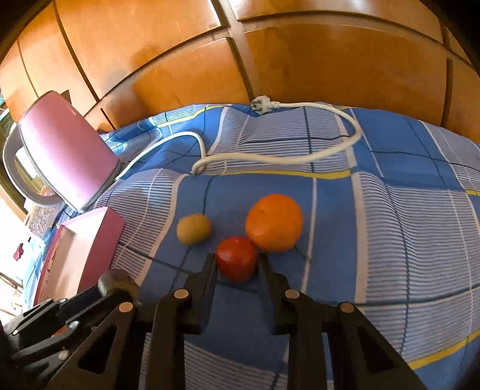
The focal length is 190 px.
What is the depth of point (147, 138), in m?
0.360
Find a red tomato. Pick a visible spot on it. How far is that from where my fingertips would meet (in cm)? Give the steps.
Where the fingertips would meet: at (237, 260), depth ≈ 12.9 cm
Red tomato: at (236, 262), depth ≈ 11.2 cm
Forward = object depth - fingertip depth = 11.2 - 12.9 = -1.7 cm
Right of the fingertips ≈ -0.1 cm
Down from the fingertips ≈ -0.4 cm
Distance = √(forward² + right² + down²) = √((-1.7)² + (-0.1)² + (-0.4)²) = 1.7 cm
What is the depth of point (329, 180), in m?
0.147
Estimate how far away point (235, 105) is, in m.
0.273
